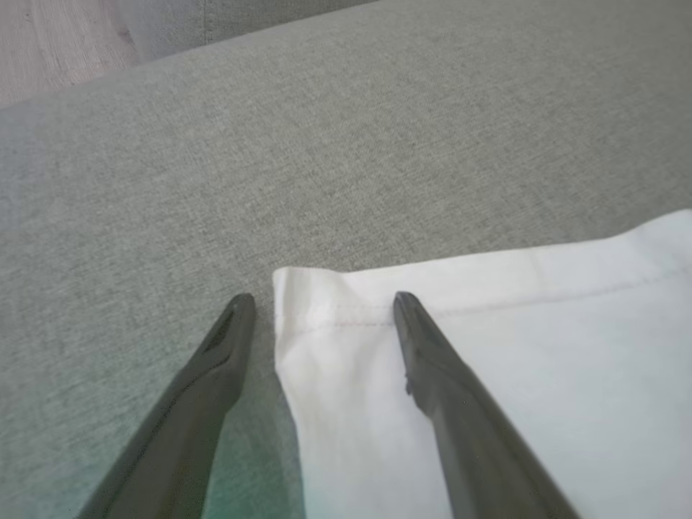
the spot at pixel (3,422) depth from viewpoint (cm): 9
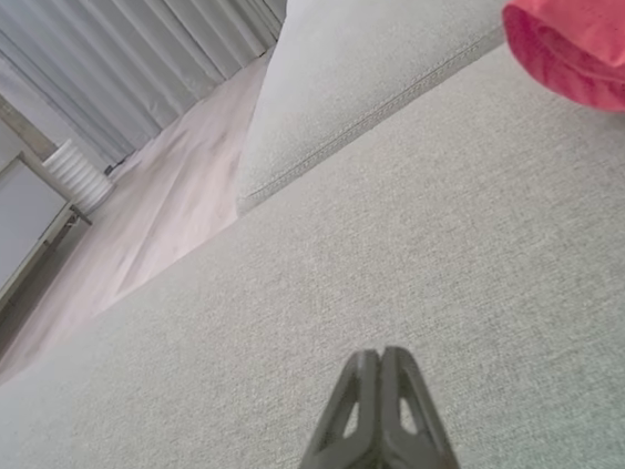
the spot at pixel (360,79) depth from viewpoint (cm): 63
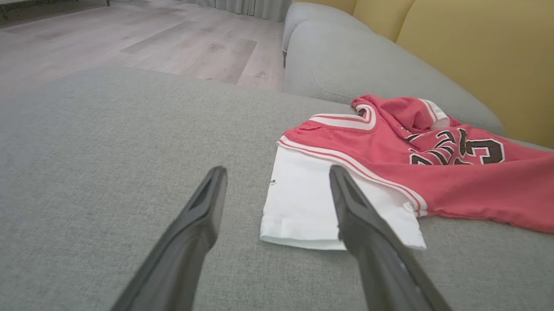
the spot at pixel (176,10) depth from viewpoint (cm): 277
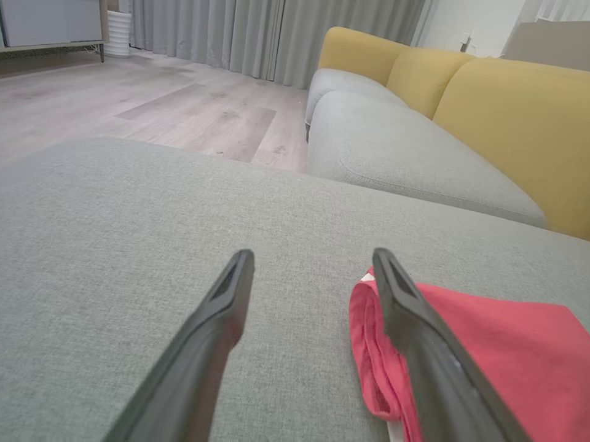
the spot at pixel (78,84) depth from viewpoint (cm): 188
